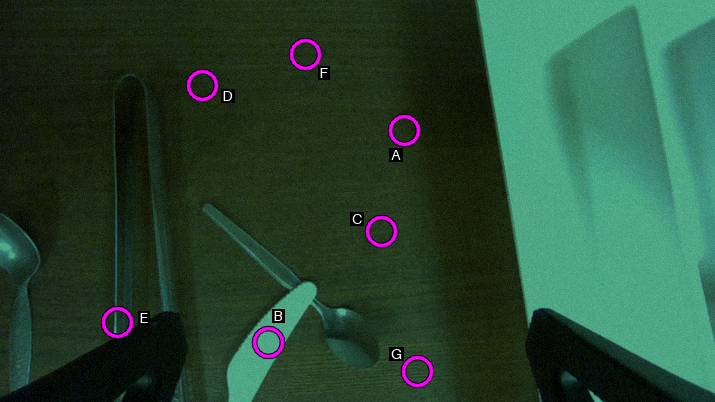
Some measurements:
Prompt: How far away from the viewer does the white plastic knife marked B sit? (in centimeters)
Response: about 21.8cm

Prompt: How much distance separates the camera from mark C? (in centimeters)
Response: about 23.1cm

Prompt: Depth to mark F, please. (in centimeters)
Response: about 24.0cm

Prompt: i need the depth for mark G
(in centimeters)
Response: about 22.5cm

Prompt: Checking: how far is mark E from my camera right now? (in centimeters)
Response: about 21.6cm

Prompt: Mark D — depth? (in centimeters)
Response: about 23.4cm

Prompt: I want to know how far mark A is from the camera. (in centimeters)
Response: about 23.9cm

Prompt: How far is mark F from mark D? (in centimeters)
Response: about 7.0cm

